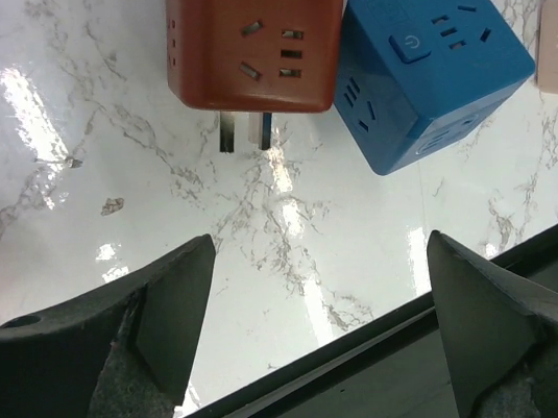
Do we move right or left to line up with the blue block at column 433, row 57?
Right.

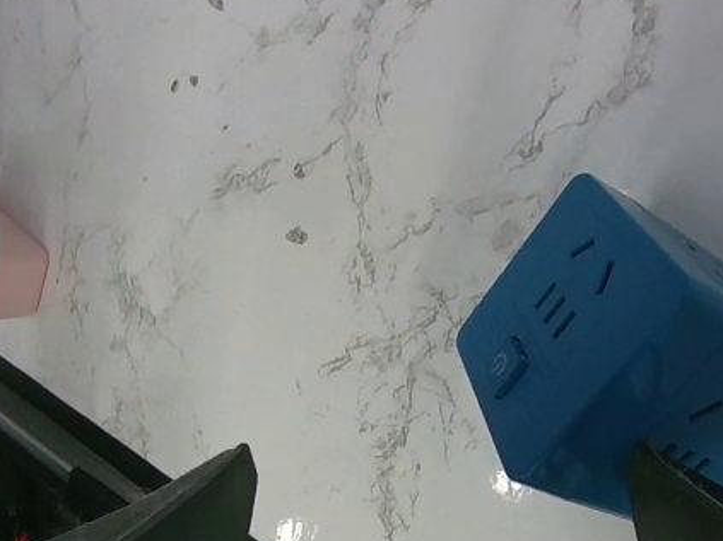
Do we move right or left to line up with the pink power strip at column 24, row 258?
Left.

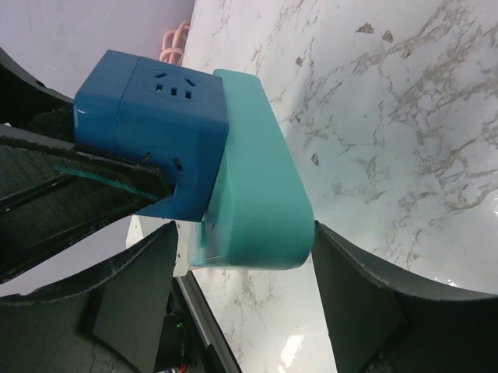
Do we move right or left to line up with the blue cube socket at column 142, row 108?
Left.

